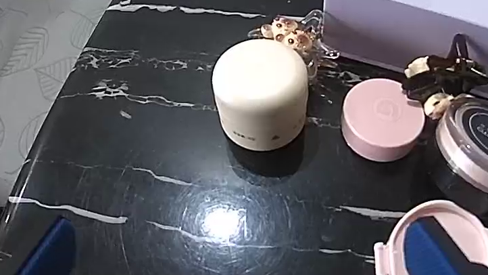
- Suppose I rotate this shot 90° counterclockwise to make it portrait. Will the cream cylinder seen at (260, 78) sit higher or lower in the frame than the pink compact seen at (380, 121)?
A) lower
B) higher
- A
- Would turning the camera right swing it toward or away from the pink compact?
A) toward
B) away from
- A
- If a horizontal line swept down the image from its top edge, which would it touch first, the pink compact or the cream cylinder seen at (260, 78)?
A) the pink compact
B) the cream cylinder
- B
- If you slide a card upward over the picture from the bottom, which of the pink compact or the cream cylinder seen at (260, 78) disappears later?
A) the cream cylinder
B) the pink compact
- A
